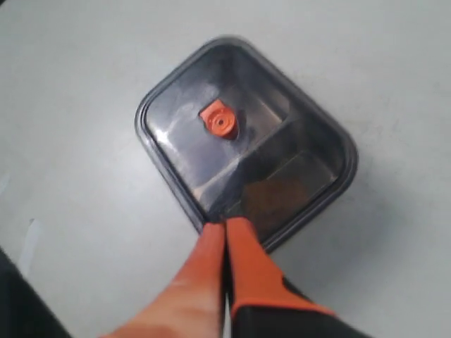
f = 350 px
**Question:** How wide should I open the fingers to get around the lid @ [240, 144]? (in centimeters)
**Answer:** 15.6

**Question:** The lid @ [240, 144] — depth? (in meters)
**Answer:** 0.361

